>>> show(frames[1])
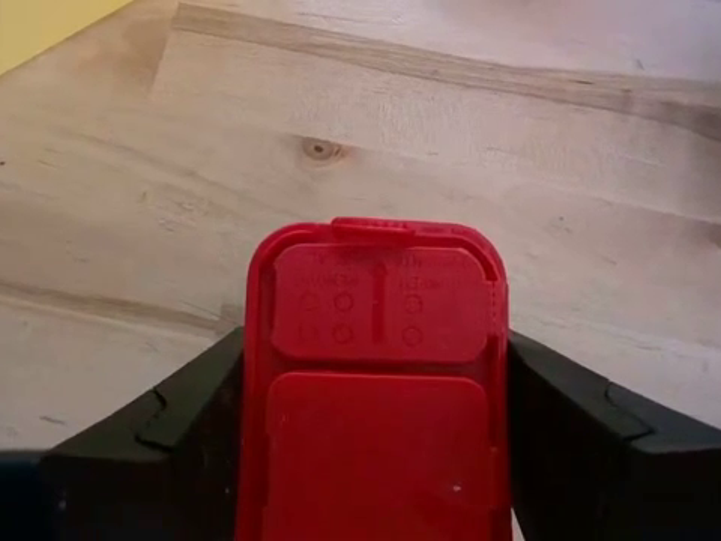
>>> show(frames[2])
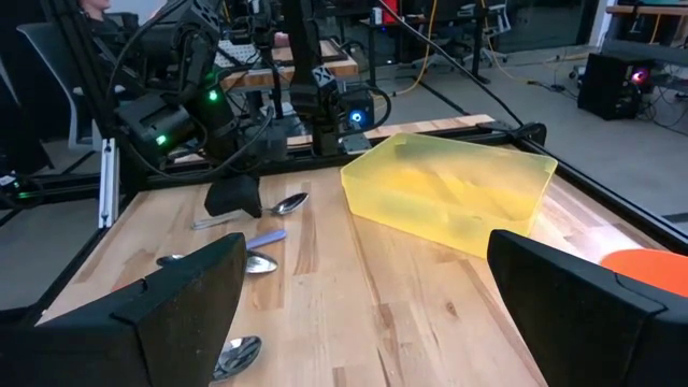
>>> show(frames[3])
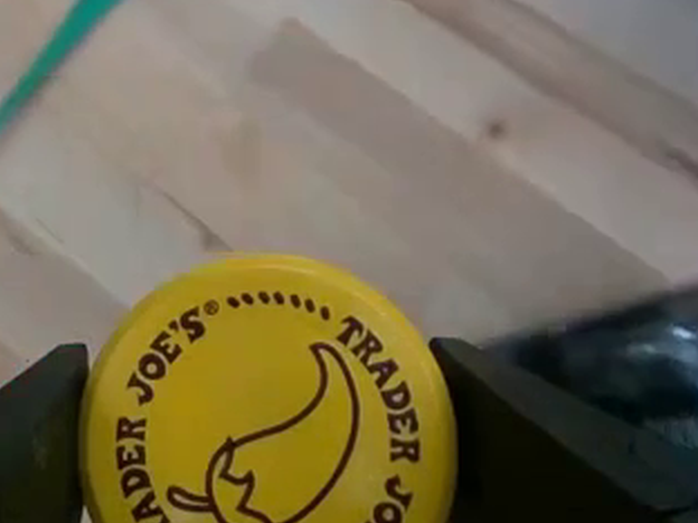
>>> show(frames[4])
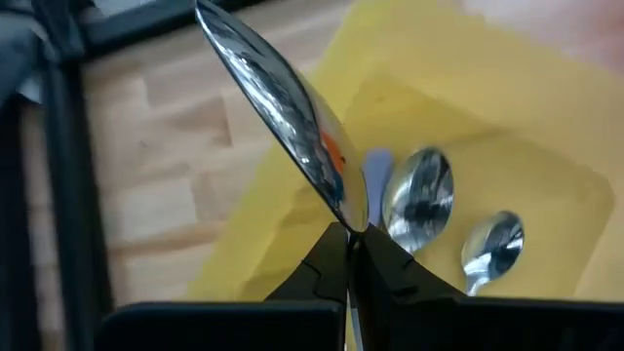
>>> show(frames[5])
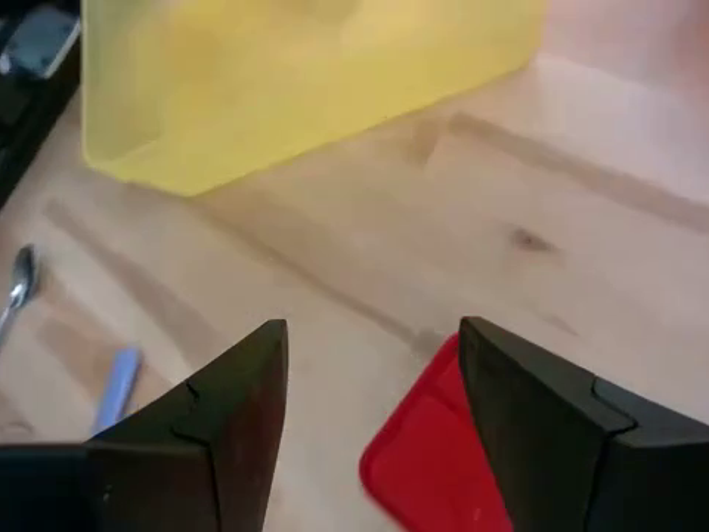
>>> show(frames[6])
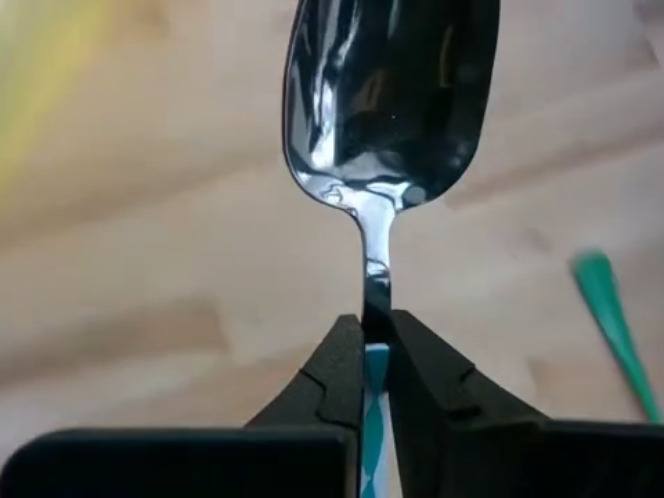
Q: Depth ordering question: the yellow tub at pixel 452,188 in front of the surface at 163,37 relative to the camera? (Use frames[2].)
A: no
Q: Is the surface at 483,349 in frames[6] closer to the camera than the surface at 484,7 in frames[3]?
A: yes
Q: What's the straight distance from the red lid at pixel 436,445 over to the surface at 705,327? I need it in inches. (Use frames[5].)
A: 5.2 in
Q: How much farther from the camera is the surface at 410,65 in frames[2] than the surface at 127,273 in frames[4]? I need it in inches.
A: 182.6 in
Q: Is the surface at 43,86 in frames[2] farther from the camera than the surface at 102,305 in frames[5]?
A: yes
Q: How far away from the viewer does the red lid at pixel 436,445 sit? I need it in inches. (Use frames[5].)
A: 5.9 in
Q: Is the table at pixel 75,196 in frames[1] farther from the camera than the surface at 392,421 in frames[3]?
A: yes
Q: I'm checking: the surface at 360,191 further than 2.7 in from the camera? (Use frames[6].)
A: yes
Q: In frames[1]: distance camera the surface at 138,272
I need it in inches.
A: 6.6 in
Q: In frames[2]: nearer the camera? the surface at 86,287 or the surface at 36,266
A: the surface at 86,287
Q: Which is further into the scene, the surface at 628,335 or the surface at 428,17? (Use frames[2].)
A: the surface at 428,17
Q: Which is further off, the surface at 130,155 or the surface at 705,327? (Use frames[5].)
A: the surface at 130,155
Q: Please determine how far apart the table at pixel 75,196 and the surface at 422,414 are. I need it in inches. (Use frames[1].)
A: 5.9 in
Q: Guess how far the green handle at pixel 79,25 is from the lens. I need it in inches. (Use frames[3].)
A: 11.4 in
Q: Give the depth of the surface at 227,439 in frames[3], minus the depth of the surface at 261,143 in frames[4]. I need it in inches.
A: -4.7 in
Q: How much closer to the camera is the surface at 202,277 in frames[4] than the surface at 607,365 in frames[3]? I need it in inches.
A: 1.7 in
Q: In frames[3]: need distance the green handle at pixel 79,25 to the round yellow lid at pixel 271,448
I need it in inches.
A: 10.1 in
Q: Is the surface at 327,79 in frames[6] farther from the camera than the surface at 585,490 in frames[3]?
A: yes
